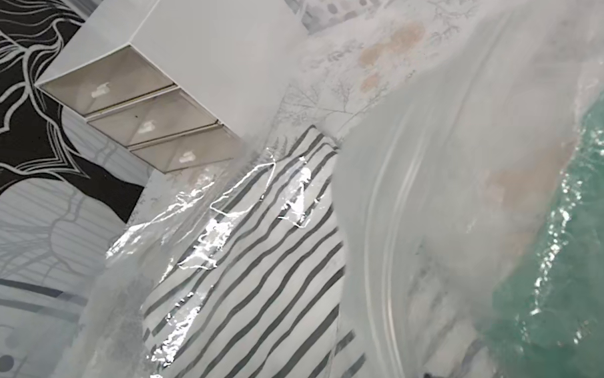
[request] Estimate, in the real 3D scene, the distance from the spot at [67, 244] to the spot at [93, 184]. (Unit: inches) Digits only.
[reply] 2.8
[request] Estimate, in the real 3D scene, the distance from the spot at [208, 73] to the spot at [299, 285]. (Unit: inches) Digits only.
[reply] 8.0
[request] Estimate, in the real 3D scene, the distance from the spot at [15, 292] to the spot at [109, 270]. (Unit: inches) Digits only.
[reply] 3.5
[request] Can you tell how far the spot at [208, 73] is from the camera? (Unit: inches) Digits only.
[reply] 17.1
